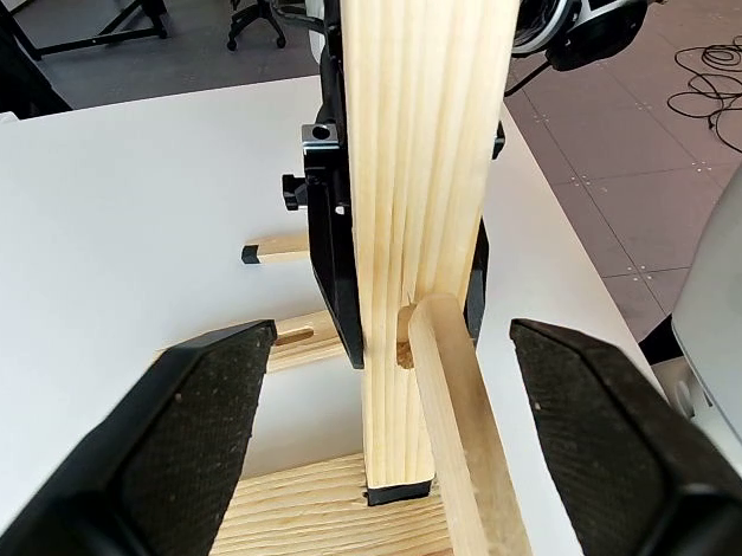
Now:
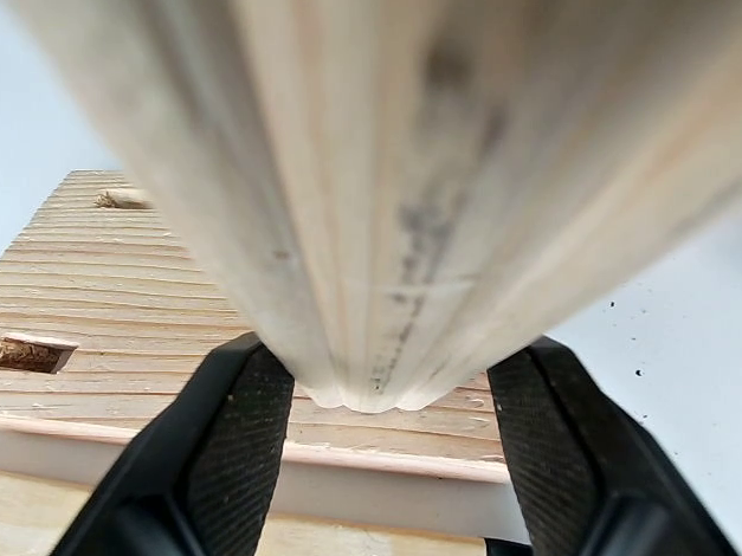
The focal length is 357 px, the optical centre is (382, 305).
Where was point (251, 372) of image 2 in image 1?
on the gripper
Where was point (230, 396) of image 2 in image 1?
on the gripper
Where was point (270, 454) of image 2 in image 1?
on the gripper
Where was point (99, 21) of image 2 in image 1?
out of view
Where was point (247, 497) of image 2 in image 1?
on the gripper
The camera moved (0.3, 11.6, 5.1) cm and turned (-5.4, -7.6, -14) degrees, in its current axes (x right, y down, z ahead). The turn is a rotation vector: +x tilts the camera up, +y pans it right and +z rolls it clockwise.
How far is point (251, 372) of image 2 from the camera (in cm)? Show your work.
Match in image 1: it moves with the camera, so can't triangulate
Depth ≈ 6.8 cm
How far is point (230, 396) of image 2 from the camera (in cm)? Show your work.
Match in image 1: it moves with the camera, so can't triangulate
Depth ≈ 6.1 cm
